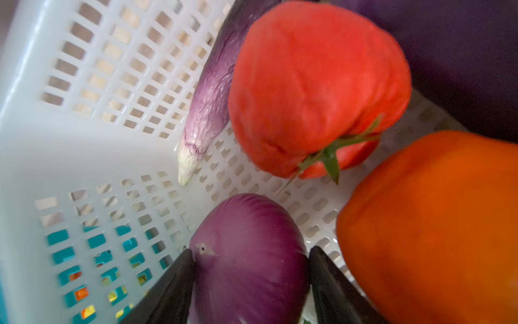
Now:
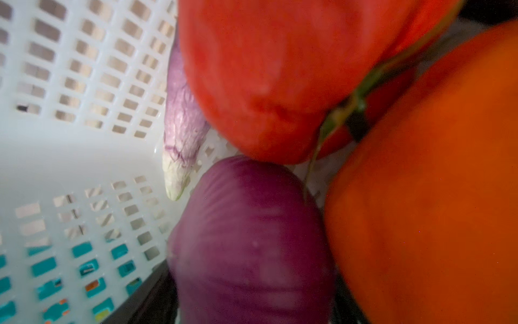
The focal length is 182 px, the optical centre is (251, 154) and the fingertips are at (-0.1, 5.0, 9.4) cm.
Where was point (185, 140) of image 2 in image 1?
[204, 140]
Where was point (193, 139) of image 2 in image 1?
[209, 139]
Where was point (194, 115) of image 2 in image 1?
[215, 122]
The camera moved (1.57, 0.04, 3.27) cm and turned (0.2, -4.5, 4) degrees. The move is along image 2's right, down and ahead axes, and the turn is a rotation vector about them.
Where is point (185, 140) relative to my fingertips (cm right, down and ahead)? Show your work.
Match in image 1: (204, 140)
Lens distortion: small
With the camera's turn undone = (204, 140) rotated by (-0.2, 4.5, -4) degrees = (218, 144)
Parallax in x = 218 − 185 = 33 px
Pixels from centre = 218 − 251 = -33 px
Depth = (focal length × move right − pixels from centre × move ahead) ÷ parallax = (182 × 1.57 − (-33) × 3.27) ÷ 33 = (285.74 − (-107.91)) ÷ 33 = 393.65 ÷ 33 = 11.9 cm
Right of the camera = (x − centre x) × depth ÷ focal length = (185 − 251) × 11.9 ÷ 182 = -4.3 cm
Down from the camera = (y − centre y) × depth ÷ focal length = (140 − 154) × 11.9 ÷ 182 = -0.9 cm
Offset = (right, down, depth) − fingertips = (-4.3, -0.9, 11.9) − (-0.1, 5.0, 9.4) = (-4.2, -5.9, 2.5) cm
Between the fingers? no
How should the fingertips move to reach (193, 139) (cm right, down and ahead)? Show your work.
Match in image 1: (209, 139)
Lens distortion: small
With the camera's turn undone = (209, 139) rotated by (-0.2, 4.5, -4) degrees = (223, 142)
Parallax in x = 223 − 193 = 30 px
Pixels from centre = 223 − 251 = -28 px
Depth = (focal length × move right − pixels from centre × move ahead) ÷ parallax = (182 × 1.57 − (-28) × 3.27) ÷ 30 = (285.74 − (-91.56)) ÷ 30 = 377.3 ÷ 30 = 12.6 cm
Right of the camera = (x − centre x) × depth ÷ focal length = (193 − 251) × 12.6 ÷ 182 = -4.0 cm
Down from the camera = (y − centre y) × depth ÷ focal length = (139 − 154) × 12.6 ÷ 182 = -1.0 cm
Offset = (right, down, depth) − fingertips = (-4.0, -1.0, 12.6) − (-0.1, 5.0, 9.4) = (-3.9, -6.0, 3.2) cm
Between the fingers? no
